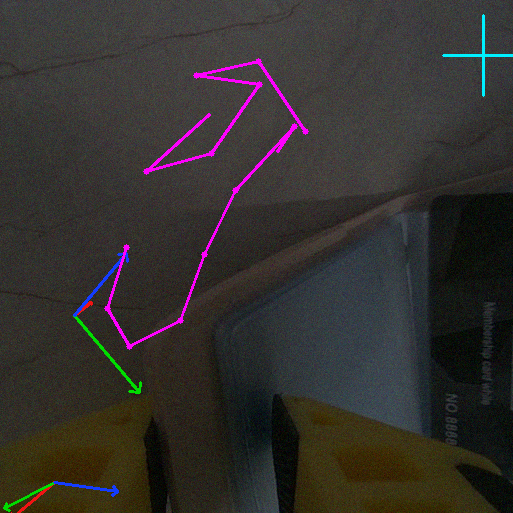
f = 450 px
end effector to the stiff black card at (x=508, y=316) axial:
2.3cm
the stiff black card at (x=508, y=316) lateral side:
right
